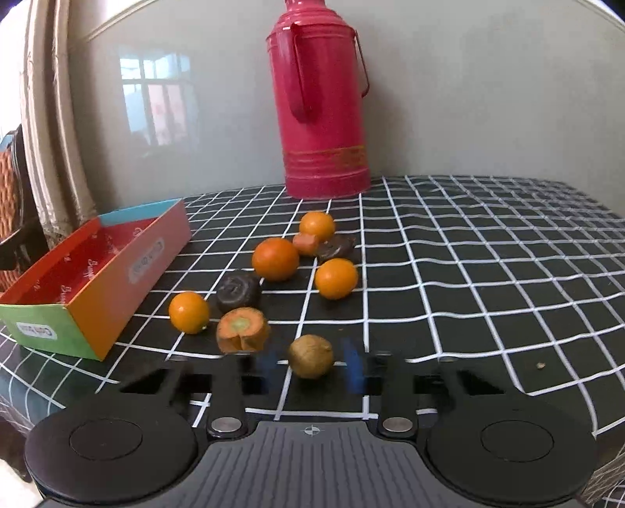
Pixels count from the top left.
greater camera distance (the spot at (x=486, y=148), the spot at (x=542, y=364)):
the spot at (x=486, y=148)
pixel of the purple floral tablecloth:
purple floral tablecloth not visible
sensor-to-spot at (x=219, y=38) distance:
17.1 inches
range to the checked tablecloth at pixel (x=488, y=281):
8.6 inches
